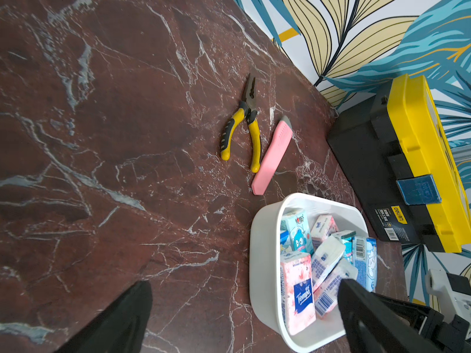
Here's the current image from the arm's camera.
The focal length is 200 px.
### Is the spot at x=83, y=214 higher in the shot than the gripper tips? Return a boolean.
True.

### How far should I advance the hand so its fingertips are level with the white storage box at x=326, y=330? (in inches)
2.8 inches along the approach axis.

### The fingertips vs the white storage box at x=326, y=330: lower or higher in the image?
The fingertips are higher in the image.

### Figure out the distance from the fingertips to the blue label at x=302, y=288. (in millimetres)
About 168 millimetres.

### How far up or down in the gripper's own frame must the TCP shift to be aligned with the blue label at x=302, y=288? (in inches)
Move the gripper 5.0 inches down.

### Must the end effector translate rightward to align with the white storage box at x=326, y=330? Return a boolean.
true

